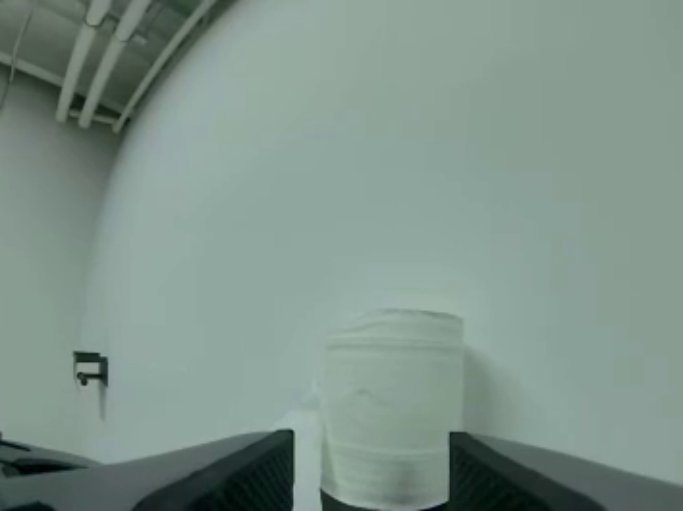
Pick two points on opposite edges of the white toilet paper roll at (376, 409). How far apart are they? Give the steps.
Actual size ≈ 7.5 cm
Endpoints: (323, 409), (462, 409)
Size in the image = 462 − 323 = 139 px
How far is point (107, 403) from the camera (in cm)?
71.3
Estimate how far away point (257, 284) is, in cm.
33.1
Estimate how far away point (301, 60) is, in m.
0.380
